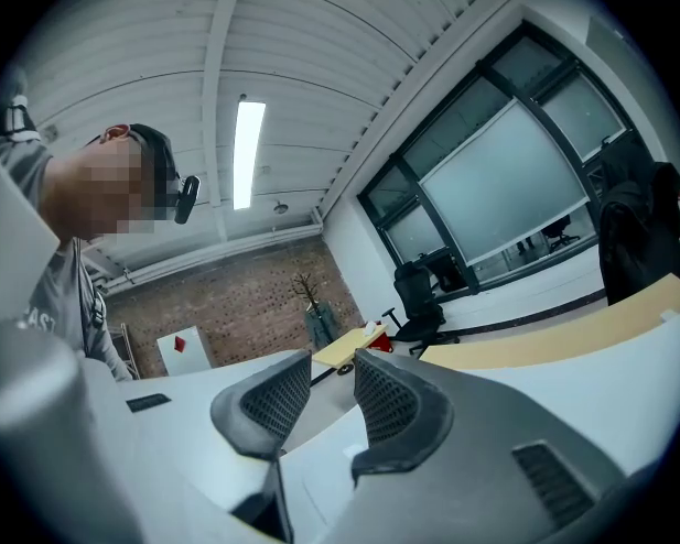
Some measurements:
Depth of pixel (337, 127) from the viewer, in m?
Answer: The camera is 1.651 meters from pixel (337, 127).
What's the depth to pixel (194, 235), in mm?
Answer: That's 2036 millimeters.
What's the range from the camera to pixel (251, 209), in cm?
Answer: 233.8 centimeters from the camera.
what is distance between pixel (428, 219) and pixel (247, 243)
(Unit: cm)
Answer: 279.6 centimeters
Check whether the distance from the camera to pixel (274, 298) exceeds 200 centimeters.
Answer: Yes.
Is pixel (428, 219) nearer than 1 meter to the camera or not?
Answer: No.
